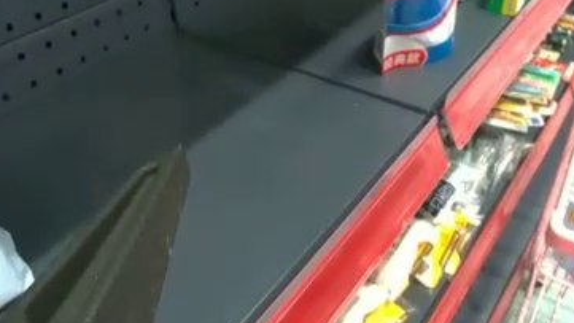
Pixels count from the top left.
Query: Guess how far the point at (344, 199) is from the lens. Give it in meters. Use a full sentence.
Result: From where the picture was taken, the point at (344, 199) is about 0.361 m away.
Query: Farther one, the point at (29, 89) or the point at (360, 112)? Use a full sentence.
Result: Measured from the camera, the farther of the point at (29, 89) and the point at (360, 112) is the point at (29, 89).
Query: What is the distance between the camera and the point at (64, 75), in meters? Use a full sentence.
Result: Relative to the camera, the point at (64, 75) sits at a depth of 0.533 m.
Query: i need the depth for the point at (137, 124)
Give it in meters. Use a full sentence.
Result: The depth at the point at (137, 124) is 0.462 m.
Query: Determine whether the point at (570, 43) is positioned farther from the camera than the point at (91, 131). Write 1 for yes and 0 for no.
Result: 1
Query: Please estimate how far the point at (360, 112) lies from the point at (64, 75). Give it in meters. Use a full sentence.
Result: Measured in 3D, the distance from the point at (360, 112) to the point at (64, 75) is 0.287 m.
